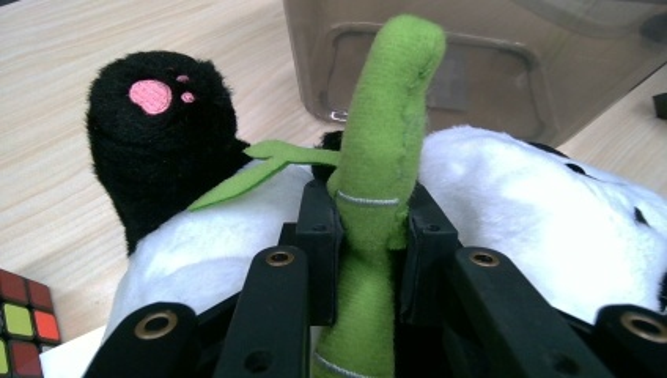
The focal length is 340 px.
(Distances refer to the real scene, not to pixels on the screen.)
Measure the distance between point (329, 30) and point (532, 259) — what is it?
15.1cm

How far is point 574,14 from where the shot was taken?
0.153 m

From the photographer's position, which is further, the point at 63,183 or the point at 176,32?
the point at 176,32

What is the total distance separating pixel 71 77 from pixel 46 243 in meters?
0.147

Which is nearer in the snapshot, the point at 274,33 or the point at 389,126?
the point at 389,126

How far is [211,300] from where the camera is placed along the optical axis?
0.075 m

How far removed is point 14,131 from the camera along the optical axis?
24.7 cm

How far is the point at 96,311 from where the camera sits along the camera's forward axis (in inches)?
7.38

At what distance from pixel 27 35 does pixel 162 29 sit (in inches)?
4.58

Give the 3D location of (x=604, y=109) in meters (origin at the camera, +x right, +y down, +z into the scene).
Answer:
(0.157, -0.046, 0.195)

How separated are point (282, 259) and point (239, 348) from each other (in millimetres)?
25

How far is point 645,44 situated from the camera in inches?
6.26

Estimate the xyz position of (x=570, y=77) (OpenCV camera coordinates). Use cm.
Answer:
(12.7, -6.0, 18.1)

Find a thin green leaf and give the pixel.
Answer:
(252,169)

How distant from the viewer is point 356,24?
17.4 centimetres

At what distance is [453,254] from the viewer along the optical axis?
0.239 ft

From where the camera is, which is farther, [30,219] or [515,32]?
[30,219]

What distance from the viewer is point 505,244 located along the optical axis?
0.273ft
